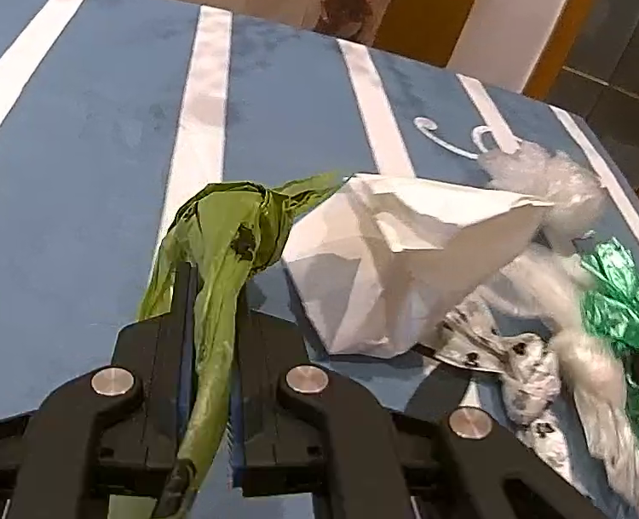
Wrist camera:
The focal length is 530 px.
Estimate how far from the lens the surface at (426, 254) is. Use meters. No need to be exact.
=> 0.21 meters
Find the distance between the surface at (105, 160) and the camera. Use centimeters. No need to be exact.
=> 26 centimeters
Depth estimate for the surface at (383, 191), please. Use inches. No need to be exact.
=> 9 inches
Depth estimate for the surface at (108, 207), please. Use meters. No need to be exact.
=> 0.24 meters
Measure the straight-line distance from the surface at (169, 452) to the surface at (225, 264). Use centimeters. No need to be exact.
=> 5 centimeters
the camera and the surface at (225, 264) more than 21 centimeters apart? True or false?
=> false
